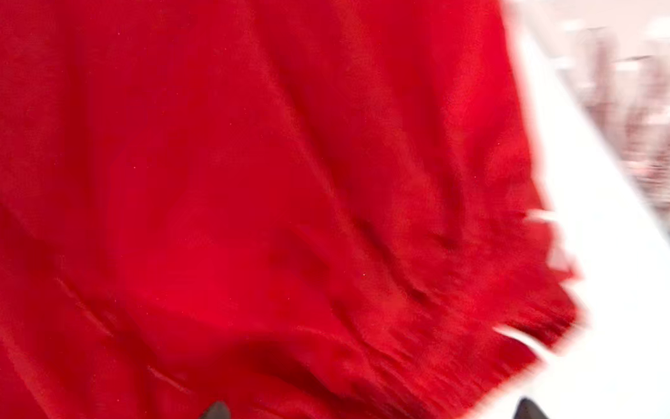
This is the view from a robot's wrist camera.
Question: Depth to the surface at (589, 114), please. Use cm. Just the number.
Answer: 37.2

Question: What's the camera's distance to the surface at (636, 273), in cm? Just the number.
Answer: 33.2

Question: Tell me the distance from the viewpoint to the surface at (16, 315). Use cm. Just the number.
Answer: 14.9

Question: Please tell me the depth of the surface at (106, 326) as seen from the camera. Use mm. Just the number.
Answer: 160

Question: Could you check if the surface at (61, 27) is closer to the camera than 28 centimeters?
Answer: Yes

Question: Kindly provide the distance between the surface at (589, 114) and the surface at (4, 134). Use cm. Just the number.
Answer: 41.2

